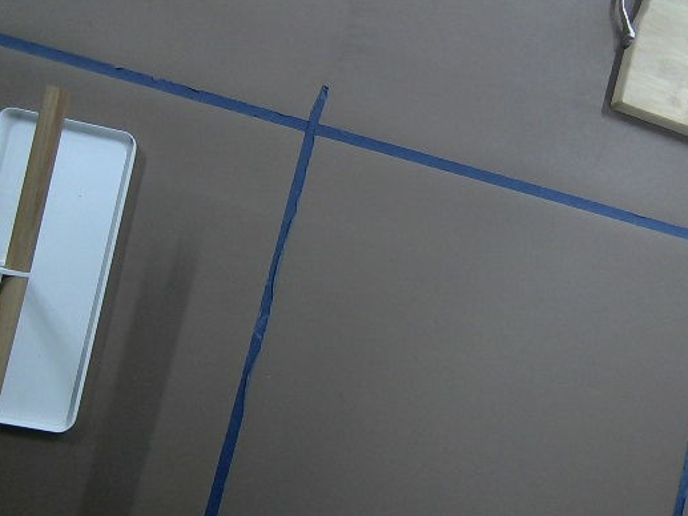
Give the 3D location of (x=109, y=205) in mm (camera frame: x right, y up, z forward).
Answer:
(-188, 42, 502)

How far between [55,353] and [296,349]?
18.8 cm

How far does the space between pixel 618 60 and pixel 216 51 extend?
0.359 m

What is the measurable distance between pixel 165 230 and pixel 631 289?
0.407 meters

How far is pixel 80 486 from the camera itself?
48.5 centimetres

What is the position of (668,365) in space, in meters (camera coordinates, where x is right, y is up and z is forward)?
(0.291, -0.096, 0.548)

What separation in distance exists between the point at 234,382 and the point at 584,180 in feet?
1.154

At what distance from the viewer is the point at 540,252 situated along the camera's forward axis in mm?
542

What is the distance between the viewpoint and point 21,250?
39.3 centimetres

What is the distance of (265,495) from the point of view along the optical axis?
500 millimetres

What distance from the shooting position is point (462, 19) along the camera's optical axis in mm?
547

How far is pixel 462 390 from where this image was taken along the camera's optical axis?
1.723 ft

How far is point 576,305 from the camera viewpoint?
1.778 feet

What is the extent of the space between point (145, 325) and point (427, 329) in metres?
0.232

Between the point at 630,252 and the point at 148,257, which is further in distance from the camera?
the point at 630,252

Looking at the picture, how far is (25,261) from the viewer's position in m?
0.394

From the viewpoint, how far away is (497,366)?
1.739ft

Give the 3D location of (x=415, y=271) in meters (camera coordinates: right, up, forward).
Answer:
(0.061, -0.012, 0.528)

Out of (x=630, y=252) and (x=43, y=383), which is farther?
(x=630, y=252)

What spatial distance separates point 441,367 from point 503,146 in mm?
201

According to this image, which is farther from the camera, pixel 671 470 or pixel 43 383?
pixel 671 470
